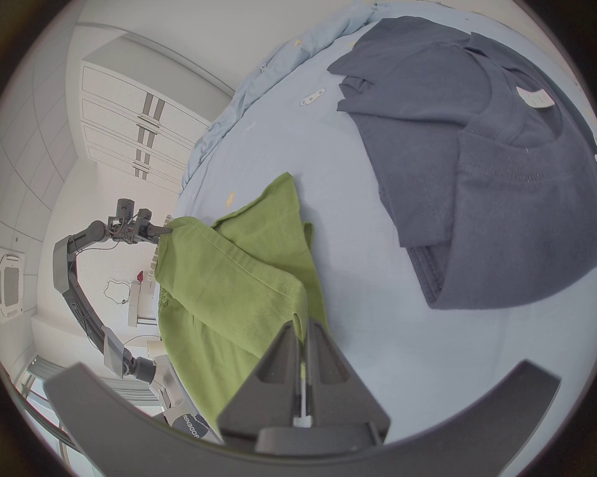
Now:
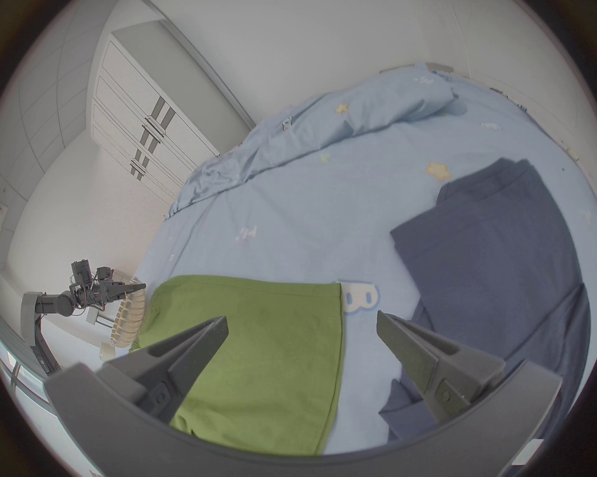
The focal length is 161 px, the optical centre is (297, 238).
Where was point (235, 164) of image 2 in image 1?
[231, 109]
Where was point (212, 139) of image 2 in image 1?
[203, 114]
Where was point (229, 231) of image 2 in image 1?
[237, 138]
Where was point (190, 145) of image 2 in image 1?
[185, 127]
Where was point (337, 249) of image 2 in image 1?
[303, 92]
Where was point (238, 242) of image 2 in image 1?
[244, 135]
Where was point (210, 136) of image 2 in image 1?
[201, 112]
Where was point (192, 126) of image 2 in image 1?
[184, 108]
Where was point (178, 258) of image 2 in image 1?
[200, 188]
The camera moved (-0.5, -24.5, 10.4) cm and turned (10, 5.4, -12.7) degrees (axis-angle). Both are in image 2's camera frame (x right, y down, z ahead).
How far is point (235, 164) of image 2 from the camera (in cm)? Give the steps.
Match in image 1: (231, 109)
Lens distortion: too large to triangulate
Depth by eye ≈ 50.3 cm
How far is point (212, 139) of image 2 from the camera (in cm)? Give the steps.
Match in image 1: (203, 114)
Lens distortion: too large to triangulate
Depth by eye ≈ 100.2 cm
